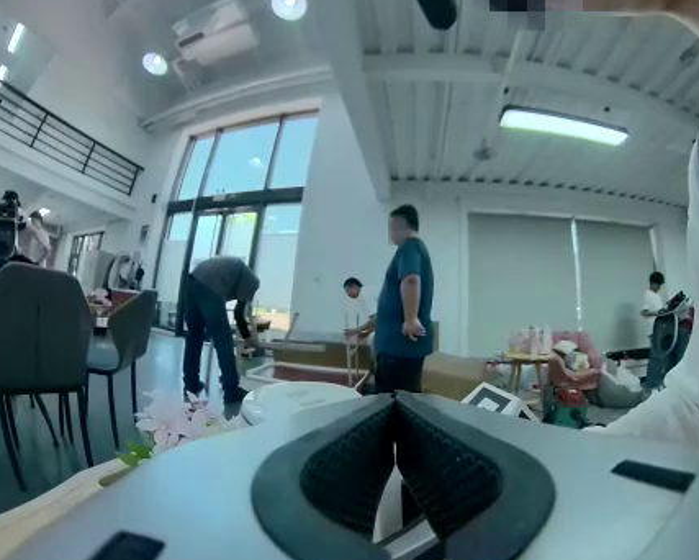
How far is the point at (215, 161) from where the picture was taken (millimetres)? 4431 mm.
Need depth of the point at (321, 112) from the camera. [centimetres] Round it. 371 cm.
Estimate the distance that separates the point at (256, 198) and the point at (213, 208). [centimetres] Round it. 94 cm.
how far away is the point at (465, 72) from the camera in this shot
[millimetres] 1303 mm.
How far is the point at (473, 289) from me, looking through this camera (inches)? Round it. 123 in.
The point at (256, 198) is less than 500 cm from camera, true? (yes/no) Yes.
